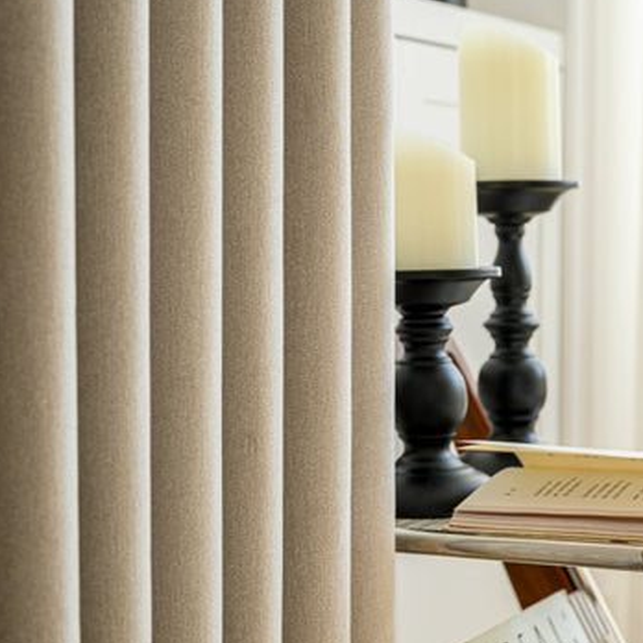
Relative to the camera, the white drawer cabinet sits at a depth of 2.0 m.
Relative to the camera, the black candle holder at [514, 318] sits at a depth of 1.6 m.
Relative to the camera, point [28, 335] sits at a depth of 1.1 m.
